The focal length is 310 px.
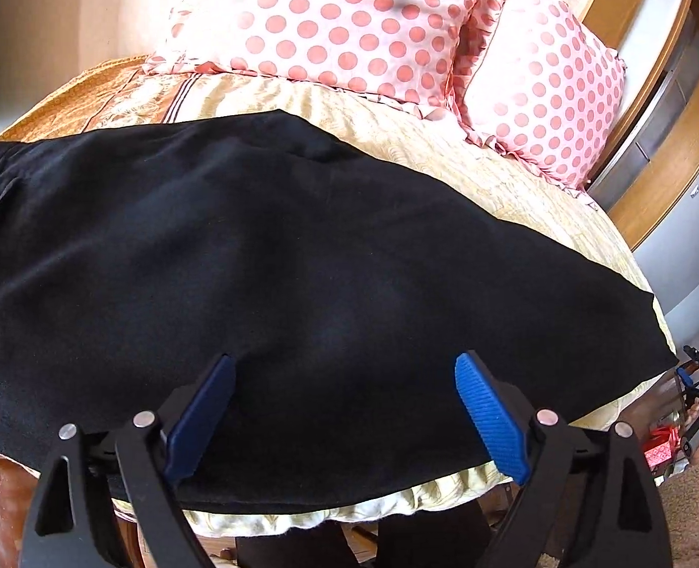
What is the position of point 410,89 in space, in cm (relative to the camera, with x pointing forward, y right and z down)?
(39.5, 9.5, -29.8)

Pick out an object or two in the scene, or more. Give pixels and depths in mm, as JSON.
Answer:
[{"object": "cream bedspread", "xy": [521, 183], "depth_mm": 404}]

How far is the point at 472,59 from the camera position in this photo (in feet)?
1.376

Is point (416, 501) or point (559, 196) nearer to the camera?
point (416, 501)

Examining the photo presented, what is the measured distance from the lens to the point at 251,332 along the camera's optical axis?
0.439 ft

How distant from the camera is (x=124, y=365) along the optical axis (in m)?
0.101

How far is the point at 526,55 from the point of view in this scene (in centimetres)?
34.9

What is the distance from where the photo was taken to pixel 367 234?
19.0cm

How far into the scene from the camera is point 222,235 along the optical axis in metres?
0.147

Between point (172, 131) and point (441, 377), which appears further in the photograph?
point (172, 131)

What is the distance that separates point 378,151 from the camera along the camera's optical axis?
11.68 inches

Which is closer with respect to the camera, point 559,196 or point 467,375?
point 467,375

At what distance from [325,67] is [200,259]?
0.363 metres

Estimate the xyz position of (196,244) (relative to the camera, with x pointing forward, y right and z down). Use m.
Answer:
(0.141, -0.078, -0.020)

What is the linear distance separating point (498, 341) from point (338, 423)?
0.366 feet

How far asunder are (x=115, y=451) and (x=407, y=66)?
0.506 m

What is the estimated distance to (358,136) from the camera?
1.000 ft

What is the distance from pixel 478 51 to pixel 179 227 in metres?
0.585
